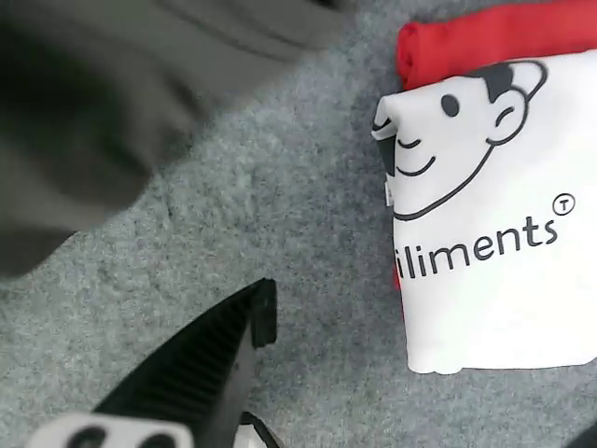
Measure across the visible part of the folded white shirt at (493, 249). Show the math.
Physical size ≈ 16.3 cm
Endpoints: (483, 70), (501, 367)
Size in the image = sqrt((501 - 483)^2 + (367 - 70)^2) = 298 px
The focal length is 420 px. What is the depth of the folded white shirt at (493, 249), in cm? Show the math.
Depth = focal length * physical size / size in the image = 420 * 16.3 / 298 = 23.0 cm
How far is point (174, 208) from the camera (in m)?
0.248
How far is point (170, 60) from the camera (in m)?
0.221
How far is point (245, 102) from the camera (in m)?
0.239
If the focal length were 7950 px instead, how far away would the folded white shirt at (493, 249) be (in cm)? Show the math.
Depth = focal length * physical size / size in the image = 7950 * 16.3 / 298 = 434.8 cm
